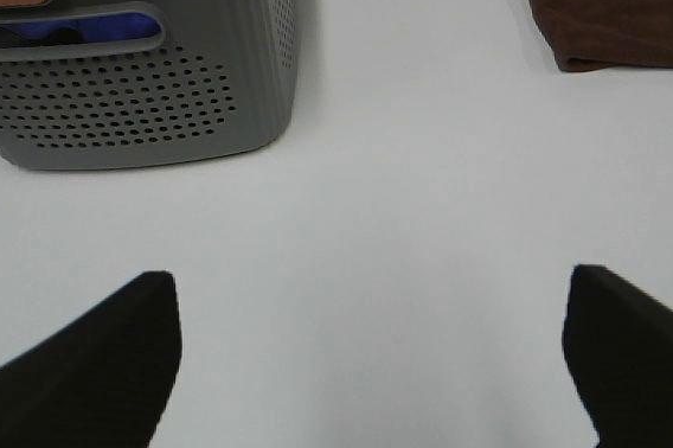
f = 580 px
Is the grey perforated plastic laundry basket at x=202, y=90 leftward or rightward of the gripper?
left
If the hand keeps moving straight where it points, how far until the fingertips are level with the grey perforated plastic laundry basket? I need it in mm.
297 millimetres
